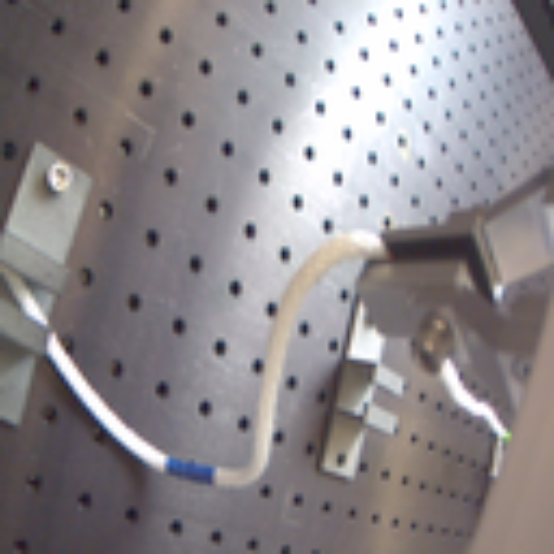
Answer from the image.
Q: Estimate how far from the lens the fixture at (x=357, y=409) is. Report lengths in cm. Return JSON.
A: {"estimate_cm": 26.9}
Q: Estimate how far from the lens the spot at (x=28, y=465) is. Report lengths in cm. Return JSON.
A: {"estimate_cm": 17.4}
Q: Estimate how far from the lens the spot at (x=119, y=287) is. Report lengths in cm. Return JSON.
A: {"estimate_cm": 20.1}
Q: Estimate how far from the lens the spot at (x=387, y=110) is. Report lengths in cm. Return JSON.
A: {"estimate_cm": 31.0}
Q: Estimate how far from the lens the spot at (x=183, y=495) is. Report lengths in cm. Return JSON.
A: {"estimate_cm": 21.9}
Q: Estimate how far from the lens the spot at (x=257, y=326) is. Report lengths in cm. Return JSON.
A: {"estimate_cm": 24.6}
